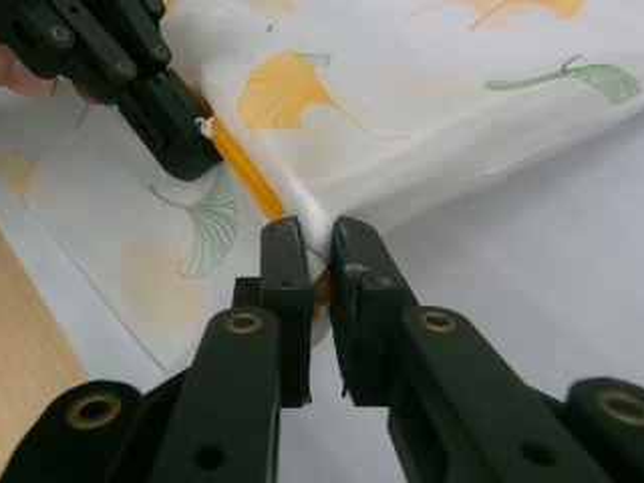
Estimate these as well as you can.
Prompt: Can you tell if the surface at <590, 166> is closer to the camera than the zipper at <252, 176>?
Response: no

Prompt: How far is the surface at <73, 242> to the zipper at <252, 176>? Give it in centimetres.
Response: I'd say 11.5 centimetres.

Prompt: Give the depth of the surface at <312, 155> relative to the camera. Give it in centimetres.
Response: Approximately 13.9 centimetres.

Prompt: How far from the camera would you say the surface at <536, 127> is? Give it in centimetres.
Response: Roughly 16.8 centimetres.

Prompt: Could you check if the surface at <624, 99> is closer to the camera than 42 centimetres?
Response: yes

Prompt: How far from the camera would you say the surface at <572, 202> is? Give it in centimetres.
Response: It's 18.7 centimetres away.

